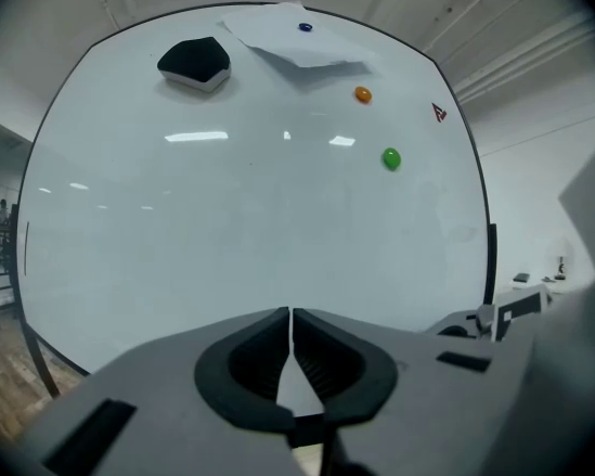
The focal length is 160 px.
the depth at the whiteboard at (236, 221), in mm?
172 mm
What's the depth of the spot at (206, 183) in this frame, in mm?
165 mm
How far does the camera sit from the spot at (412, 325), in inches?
8.6 in
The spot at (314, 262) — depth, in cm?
18.8 cm
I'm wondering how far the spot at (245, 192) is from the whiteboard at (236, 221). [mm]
34 mm
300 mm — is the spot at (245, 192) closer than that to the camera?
Yes
